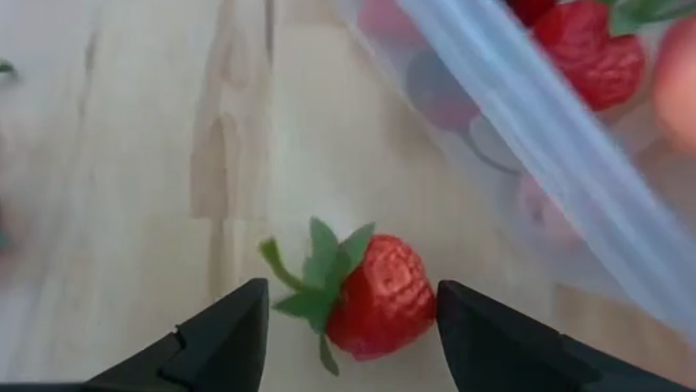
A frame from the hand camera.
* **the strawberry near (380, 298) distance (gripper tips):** 13 millimeters
